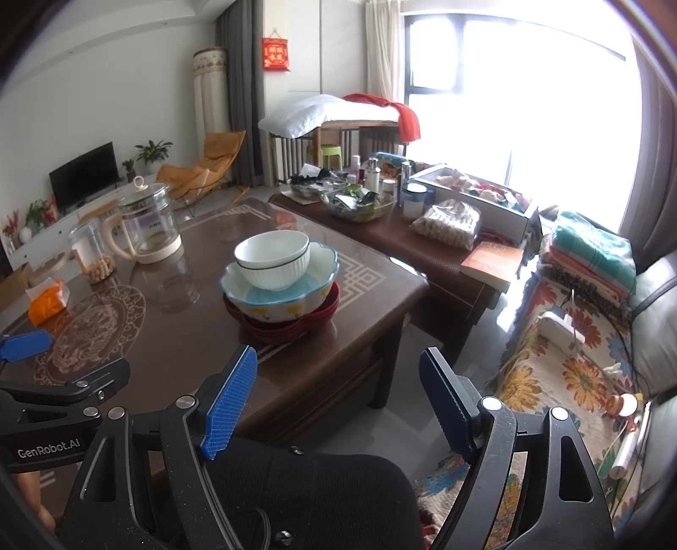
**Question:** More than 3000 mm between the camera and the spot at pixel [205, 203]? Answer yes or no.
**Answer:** no

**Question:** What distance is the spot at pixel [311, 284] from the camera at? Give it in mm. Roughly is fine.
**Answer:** 391 mm

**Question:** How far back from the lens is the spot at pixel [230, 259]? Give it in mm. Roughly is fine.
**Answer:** 560 mm

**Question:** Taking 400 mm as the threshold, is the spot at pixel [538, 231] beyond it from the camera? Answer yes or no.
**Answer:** yes

